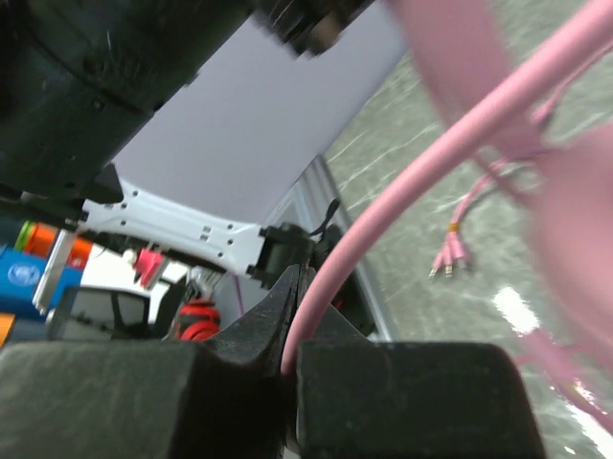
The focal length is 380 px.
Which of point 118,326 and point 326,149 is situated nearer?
point 326,149

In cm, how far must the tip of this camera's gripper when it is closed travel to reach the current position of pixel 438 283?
31.0

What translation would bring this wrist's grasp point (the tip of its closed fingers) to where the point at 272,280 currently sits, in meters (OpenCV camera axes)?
(-0.044, 0.046, 0.306)

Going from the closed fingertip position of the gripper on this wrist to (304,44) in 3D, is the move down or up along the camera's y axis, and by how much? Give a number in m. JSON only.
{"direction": "up", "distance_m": 0.080}

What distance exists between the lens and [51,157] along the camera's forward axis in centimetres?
13.3

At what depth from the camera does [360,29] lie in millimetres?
608

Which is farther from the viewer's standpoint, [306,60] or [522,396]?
[306,60]

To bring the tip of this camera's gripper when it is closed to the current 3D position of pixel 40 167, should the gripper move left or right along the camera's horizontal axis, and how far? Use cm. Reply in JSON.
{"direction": "left", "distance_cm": 9.3}

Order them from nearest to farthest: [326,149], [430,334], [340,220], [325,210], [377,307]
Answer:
[430,334], [377,307], [340,220], [325,210], [326,149]

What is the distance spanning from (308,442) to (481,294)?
0.386m

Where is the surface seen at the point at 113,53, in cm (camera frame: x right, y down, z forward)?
(-6.4, -5.6, 12.0)

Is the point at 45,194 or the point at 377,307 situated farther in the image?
the point at 377,307

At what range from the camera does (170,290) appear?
7.314ft

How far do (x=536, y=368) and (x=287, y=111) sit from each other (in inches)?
21.44

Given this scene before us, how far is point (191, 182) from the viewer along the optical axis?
2.406 ft

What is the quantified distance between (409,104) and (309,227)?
0.263 m

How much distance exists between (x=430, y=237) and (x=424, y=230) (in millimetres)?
14

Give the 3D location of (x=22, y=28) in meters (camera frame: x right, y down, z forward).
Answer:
(-0.091, -0.062, 0.116)

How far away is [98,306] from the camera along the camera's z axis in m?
2.070

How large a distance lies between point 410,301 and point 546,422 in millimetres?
177

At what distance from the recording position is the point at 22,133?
126 millimetres

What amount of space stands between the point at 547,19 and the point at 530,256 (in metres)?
0.285

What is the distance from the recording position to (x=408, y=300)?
44.5 cm

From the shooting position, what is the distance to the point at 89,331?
1.982 meters

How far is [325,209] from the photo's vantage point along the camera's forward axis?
25.90 inches

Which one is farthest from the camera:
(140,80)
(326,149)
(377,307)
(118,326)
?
(118,326)

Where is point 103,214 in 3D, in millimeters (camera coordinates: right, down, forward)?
(-227, -14, 406)
